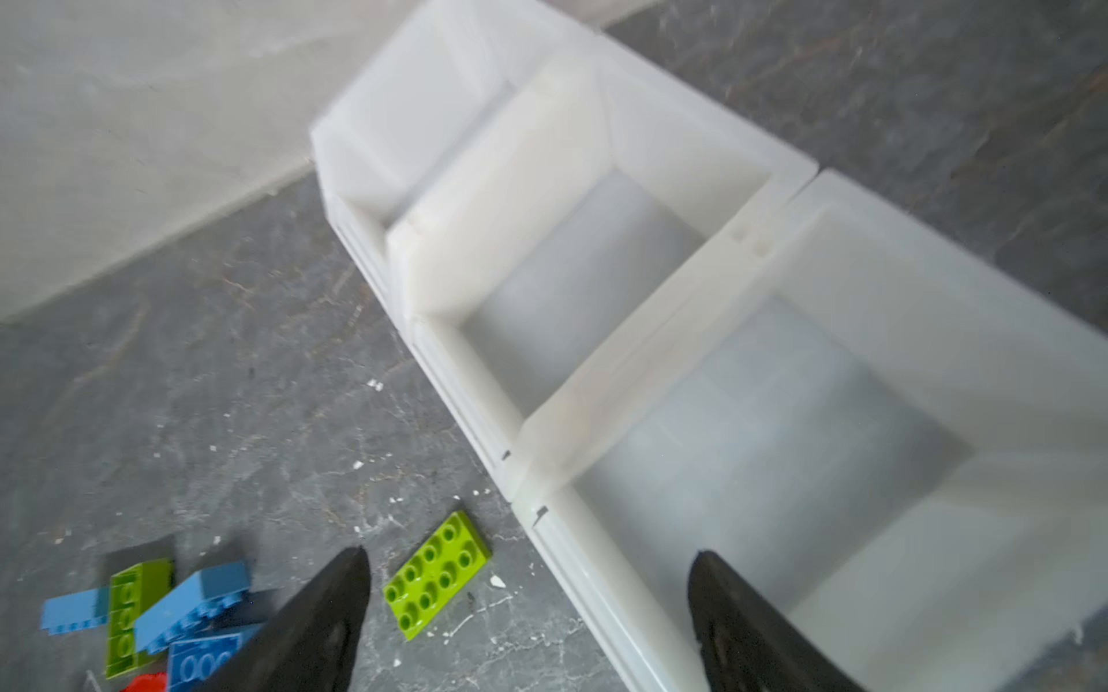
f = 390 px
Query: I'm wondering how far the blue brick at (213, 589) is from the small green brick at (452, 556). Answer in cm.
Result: 16.9 cm
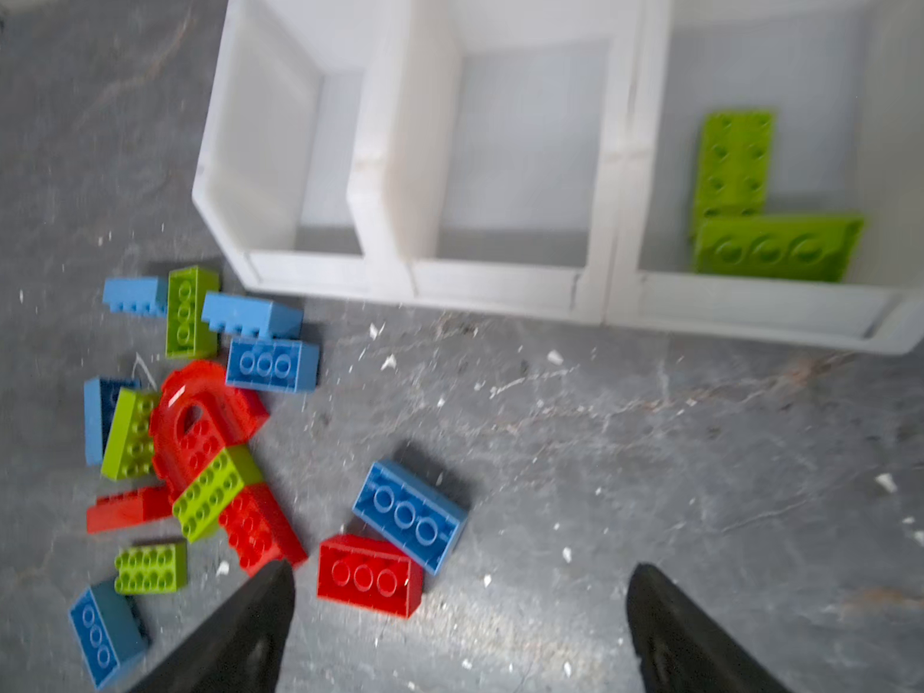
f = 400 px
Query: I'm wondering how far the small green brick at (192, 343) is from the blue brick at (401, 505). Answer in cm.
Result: 21.0 cm
